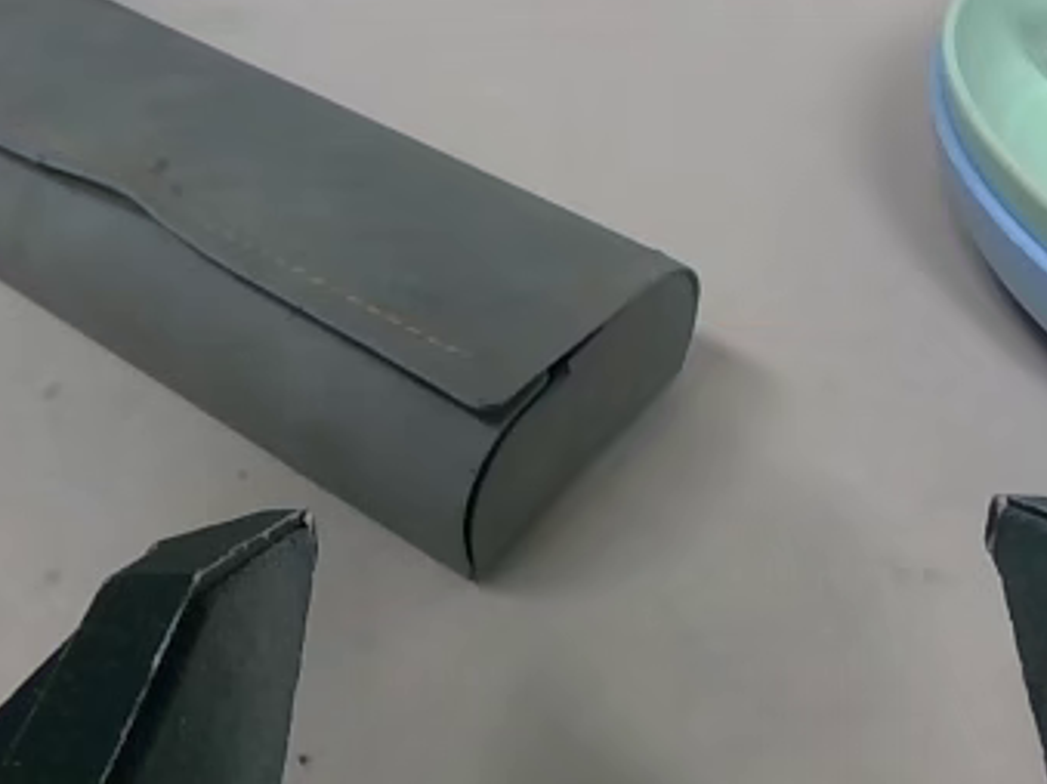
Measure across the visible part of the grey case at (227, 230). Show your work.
Physical size ~ 5.2 cm
Edges: (160, 377), (293, 89)
Apparent size = sqrt((293 - 160)**2 + (377 - 89)**2) = 317 px
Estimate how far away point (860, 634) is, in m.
0.166
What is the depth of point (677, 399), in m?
0.194
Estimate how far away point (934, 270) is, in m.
0.220
